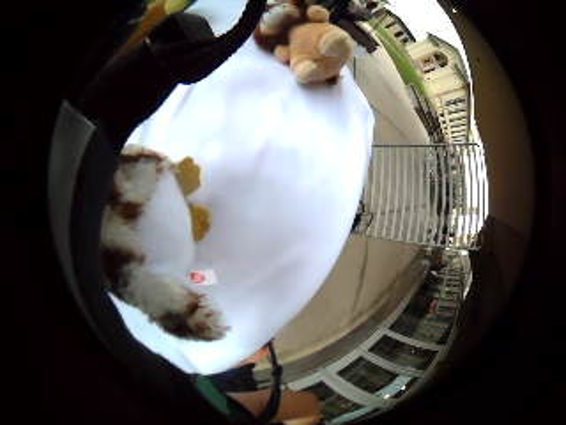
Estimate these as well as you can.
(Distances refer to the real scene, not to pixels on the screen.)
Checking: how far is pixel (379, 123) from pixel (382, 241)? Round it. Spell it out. six feet
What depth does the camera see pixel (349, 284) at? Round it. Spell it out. four feet
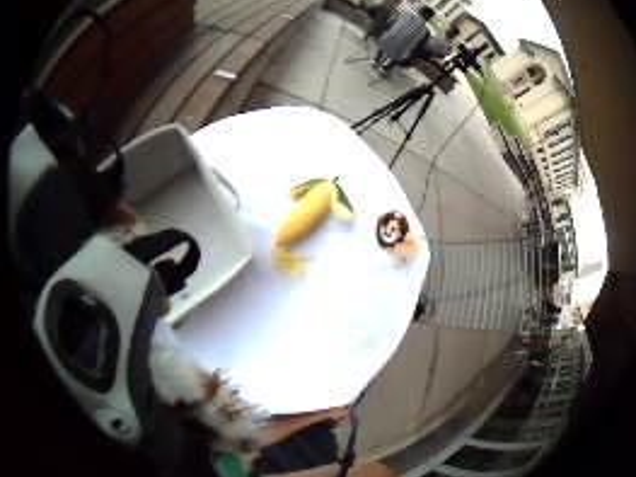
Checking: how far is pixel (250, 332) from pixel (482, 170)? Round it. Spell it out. twelve feet
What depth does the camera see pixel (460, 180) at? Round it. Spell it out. seven feet
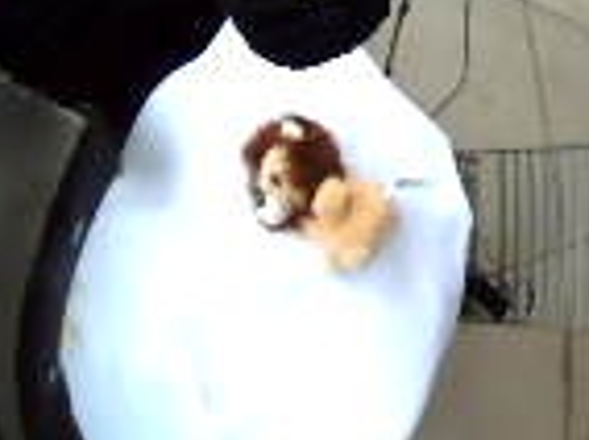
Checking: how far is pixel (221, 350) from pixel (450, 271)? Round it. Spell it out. one foot
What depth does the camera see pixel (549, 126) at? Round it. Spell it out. four feet
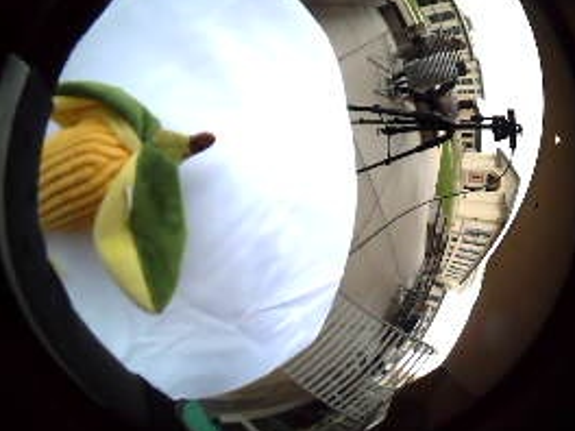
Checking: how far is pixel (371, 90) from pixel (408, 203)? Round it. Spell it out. seven feet
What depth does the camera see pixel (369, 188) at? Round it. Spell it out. six feet
